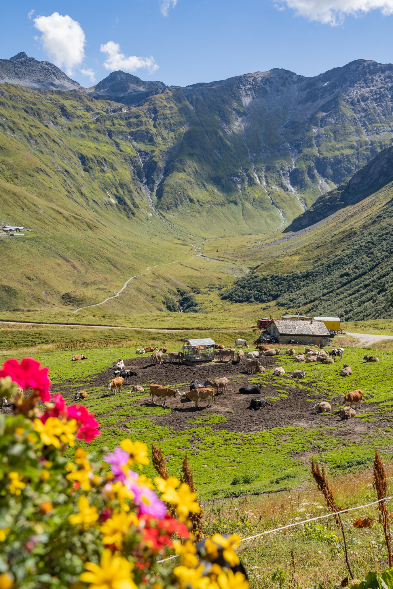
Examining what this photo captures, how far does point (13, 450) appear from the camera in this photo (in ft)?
6.59

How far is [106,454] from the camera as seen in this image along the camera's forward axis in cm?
286

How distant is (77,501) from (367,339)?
75.6 m

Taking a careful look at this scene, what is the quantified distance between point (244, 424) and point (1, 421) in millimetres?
28605

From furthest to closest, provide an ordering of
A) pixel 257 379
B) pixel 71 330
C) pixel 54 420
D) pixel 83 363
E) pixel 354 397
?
1. pixel 71 330
2. pixel 83 363
3. pixel 257 379
4. pixel 354 397
5. pixel 54 420

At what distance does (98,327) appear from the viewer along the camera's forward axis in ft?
254

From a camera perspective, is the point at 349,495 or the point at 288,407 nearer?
the point at 349,495

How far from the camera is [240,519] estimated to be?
13.4 meters

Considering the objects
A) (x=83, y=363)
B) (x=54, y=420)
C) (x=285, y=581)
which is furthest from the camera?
(x=83, y=363)

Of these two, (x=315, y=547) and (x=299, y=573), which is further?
(x=315, y=547)

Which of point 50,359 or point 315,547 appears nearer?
point 315,547

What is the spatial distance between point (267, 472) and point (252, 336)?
55435mm

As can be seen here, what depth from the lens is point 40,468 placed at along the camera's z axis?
227 centimetres

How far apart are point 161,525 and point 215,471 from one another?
2090 centimetres

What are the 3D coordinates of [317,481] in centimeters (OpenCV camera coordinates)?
(245, 377, 743)

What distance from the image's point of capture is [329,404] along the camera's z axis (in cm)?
3209

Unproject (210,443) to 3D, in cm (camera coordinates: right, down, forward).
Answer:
(98, 1014, 2505)

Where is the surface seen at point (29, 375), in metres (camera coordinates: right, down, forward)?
(-1.32, 0.64, 2.90)

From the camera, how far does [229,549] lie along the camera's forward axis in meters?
2.25

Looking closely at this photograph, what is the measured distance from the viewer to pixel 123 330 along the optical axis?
75688 millimetres

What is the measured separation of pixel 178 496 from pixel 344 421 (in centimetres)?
2976

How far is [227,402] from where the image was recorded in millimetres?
33844

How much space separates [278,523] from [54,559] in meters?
12.7
